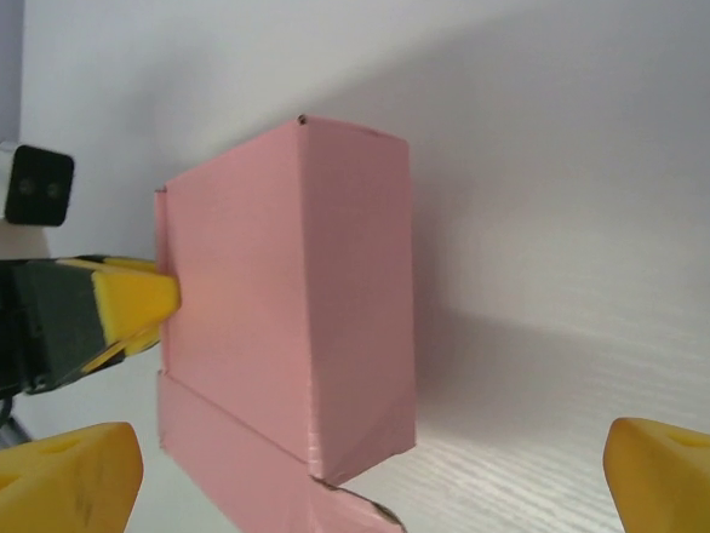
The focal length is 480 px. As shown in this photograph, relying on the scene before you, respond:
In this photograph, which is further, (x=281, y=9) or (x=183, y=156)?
(x=183, y=156)

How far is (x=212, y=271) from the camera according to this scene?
163 mm

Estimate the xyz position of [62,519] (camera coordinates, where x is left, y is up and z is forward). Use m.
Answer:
(0.045, -0.039, 0.075)

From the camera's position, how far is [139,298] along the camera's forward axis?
0.188 metres

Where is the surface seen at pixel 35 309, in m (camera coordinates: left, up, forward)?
(0.135, -0.018, 0.203)

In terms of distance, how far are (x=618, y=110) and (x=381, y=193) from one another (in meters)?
0.080

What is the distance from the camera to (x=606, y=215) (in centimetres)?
14.3

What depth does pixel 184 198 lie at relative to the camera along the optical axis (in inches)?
7.23

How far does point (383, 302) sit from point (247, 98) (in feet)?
0.616

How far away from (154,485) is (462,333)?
281mm

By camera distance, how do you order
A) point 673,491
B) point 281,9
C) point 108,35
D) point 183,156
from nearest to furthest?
point 673,491 < point 281,9 < point 183,156 < point 108,35

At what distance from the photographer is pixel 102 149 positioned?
405 millimetres

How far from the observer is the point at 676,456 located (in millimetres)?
73

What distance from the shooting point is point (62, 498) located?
0.074 meters

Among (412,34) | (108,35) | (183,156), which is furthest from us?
(108,35)

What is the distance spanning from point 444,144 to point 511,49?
0.132 feet

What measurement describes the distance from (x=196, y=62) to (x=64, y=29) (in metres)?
0.268

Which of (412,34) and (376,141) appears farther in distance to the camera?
(412,34)

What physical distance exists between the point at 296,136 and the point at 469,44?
9.8 cm

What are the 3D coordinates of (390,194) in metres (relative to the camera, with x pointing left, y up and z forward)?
(-0.010, 0.019, 0.127)

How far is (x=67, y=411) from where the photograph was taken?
0.465 metres

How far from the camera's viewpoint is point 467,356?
0.175 m

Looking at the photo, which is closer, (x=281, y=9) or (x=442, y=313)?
(x=442, y=313)
